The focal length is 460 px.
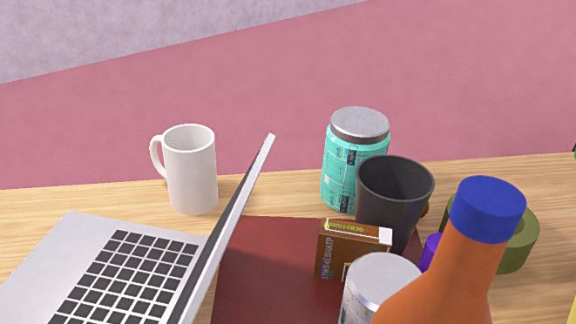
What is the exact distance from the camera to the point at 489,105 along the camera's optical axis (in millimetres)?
2374

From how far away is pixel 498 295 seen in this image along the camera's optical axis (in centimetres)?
54.7

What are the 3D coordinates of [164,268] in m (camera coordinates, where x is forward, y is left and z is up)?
(0.540, 0.146, -0.126)

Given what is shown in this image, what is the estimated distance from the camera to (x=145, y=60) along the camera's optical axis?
2647 millimetres

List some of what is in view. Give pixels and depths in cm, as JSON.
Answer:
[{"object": "mug", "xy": [188, 167], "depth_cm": 59.0}, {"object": "laptop", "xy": [87, 313], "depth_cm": 48.5}, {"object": "bottle", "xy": [445, 307], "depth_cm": 24.1}, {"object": "jar", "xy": [347, 151], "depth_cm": 59.2}]

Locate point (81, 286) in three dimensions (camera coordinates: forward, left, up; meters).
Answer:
(0.514, 0.233, -0.141)

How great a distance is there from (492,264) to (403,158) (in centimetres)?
35.9

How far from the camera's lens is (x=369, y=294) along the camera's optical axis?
40.2cm

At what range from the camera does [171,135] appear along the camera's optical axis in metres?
0.622

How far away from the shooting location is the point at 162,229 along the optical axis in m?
0.595

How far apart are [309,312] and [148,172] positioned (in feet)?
4.616

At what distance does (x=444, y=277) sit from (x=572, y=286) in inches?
17.04

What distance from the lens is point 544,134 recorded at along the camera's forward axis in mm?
2165

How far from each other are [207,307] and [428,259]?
0.256 m

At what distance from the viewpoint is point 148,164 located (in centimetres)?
184.3
